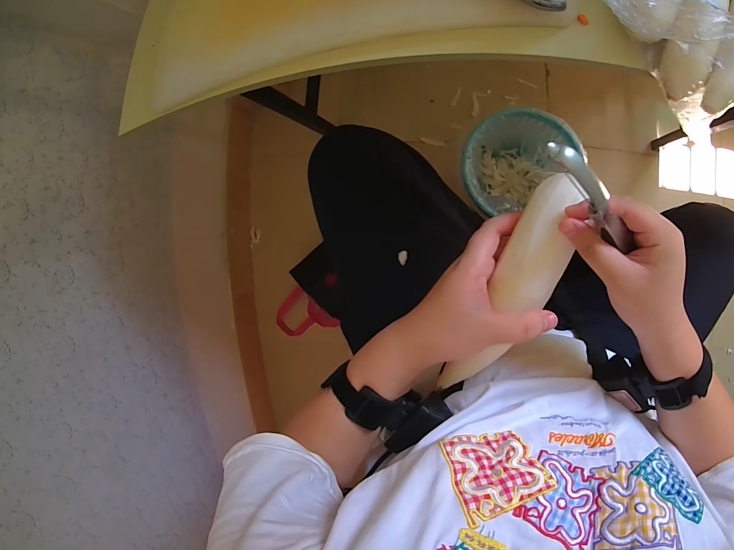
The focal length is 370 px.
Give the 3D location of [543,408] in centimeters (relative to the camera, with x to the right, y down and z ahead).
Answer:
(14.1, 11.0, 26.1)

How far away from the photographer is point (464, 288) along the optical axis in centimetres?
26.2

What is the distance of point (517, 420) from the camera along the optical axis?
0.833 feet

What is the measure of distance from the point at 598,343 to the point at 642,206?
7.70 inches

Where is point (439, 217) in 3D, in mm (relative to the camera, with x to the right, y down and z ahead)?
(93, -76, 473)

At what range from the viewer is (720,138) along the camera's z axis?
2.225 ft

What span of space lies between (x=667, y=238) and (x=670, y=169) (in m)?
0.936

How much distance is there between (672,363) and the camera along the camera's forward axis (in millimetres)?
205

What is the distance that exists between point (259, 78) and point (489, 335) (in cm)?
31.8

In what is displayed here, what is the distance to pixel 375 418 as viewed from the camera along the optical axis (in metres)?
0.305

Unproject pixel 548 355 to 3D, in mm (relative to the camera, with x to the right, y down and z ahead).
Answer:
(169, 76, 310)

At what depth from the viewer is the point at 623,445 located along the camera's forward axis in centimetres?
20.0

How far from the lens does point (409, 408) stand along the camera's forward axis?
0.310 metres

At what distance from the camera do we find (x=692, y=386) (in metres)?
0.200

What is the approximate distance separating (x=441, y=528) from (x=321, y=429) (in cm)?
16.3

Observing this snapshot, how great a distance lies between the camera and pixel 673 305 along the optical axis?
19.2 cm
